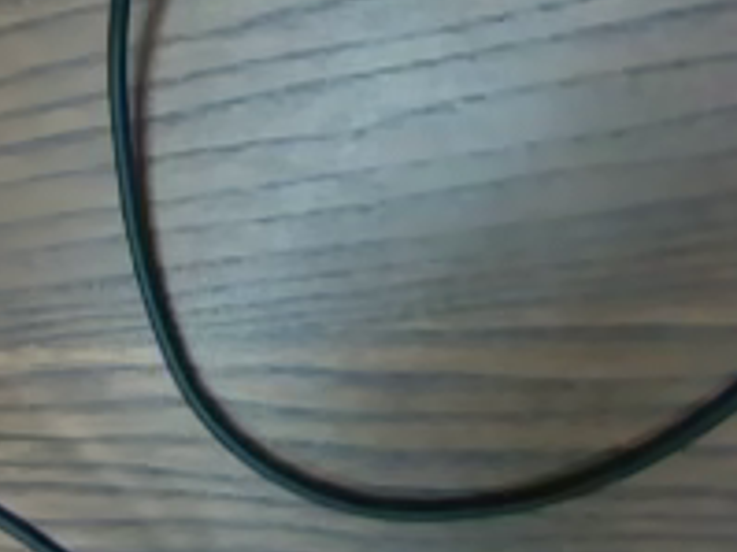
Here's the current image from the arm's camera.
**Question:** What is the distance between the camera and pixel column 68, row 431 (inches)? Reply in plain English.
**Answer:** Pixel column 68, row 431 has a depth from the camera of 11.8 in.

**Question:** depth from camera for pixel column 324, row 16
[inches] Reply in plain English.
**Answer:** Pixel column 324, row 16 appears at a camera distance of 11.2 in.

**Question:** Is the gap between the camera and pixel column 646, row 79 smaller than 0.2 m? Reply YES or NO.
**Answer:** NO

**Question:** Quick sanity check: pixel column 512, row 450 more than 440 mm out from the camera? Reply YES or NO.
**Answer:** NO

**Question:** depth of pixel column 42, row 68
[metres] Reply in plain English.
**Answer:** Pixel column 42, row 68 is at a depth of 0.291 m.

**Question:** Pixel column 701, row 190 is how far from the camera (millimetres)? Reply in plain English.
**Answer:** Pixel column 701, row 190 has a depth from the camera of 280 mm.

